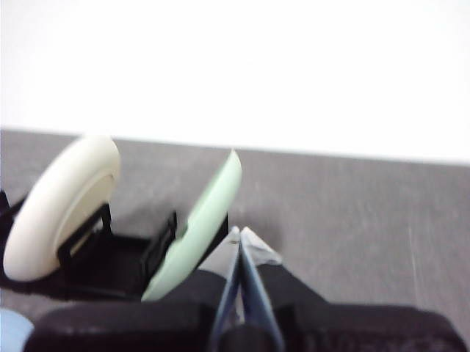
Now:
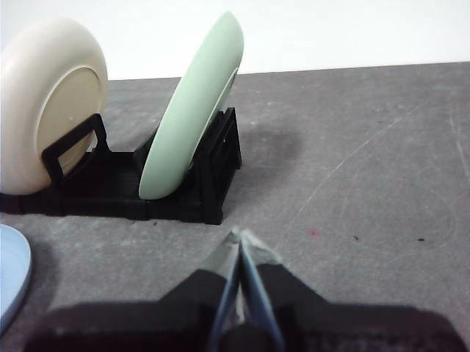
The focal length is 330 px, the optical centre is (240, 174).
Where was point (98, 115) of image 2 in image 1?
[107, 205]
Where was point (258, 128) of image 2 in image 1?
[245, 217]
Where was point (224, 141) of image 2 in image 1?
hidden
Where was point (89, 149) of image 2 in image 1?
[94, 231]
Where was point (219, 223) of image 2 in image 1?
hidden
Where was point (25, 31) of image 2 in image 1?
[62, 155]
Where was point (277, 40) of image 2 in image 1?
[268, 125]
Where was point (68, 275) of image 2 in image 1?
out of view
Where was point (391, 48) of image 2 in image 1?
[366, 143]
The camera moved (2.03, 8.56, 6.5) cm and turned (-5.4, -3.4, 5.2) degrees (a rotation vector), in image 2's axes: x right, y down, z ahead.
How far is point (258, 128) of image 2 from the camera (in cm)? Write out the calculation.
Match in image 1: (245, 217)
Lens distortion: small
Corrected for the turn = (245, 217) rotated by (5.4, 3.4, -5.2) degrees = (267, 184)
Disparity in y = 184 - 128 = 56 px
Pixels from centre = 184 - 174 = 10 px
Depth = (focal length * move down - pixels from centre * move ahead) / disparity = (330 * 8.56 - 10 * 6.5) / 56 = (2824.8 - 65) / 56 = 2759.8 / 56 = 49.3 cm
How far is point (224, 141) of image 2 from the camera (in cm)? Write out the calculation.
Match in image 1: hidden, so can't triangulate
Estimated depth ~ 33.9 cm
